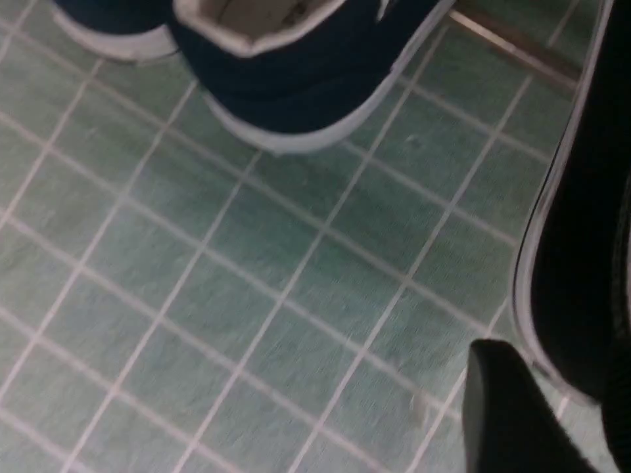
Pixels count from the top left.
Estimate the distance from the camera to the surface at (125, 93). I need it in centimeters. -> 29.2 cm.
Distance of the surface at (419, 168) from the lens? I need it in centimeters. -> 28.1 cm.
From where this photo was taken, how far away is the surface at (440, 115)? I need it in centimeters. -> 28.2 cm.
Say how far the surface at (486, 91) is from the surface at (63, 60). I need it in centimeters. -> 20.6 cm.
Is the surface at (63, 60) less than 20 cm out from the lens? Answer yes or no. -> No.
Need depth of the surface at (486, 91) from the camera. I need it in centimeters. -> 28.2 cm.
